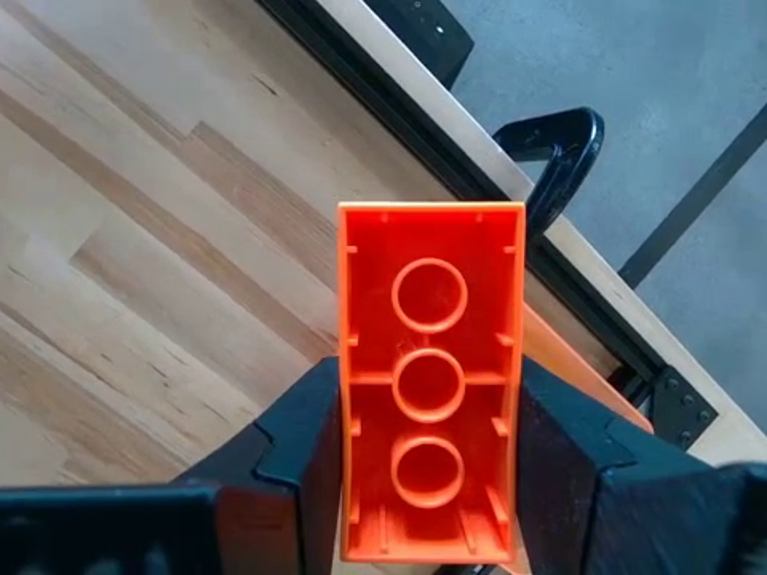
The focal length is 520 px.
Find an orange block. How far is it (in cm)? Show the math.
Location: (429, 384)
Opposite edges: (341, 384), (520, 384)
Size in pixels = 520 - 341 = 179 px
Real size ≈ 3.0 cm
Distance = focal length × real size / size in pixels = 520 × 3.0 / 179 = 8.7 cm
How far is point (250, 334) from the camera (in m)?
0.332
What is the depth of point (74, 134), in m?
0.291
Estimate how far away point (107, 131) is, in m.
0.294
